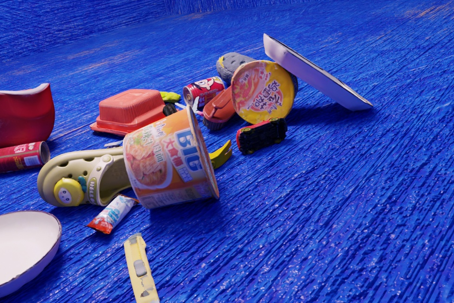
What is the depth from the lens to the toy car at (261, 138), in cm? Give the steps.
Edge pixels: (236, 143), (287, 127)
Real span parallel to the image plane ≈ 9.9 cm
Apparent span = sqrt((287 - 236)^2 + (143 - 127)^2) = 53 px
Focal length ≈ 440 px
Distance = focal length * real span / apparent span = 440 * 9.9 / 53 = 82.2 cm
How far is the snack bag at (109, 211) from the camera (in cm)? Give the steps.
Edge pixels: (97, 230), (130, 197)
Real span parallel to the image plane ≈ 7.1 cm
Apparent span = sqrt((130 - 97)^2 + (230 - 197)^2) = 47 px
Distance = focal length * real span / apparent span = 440 * 7.1 / 47 = 66.5 cm
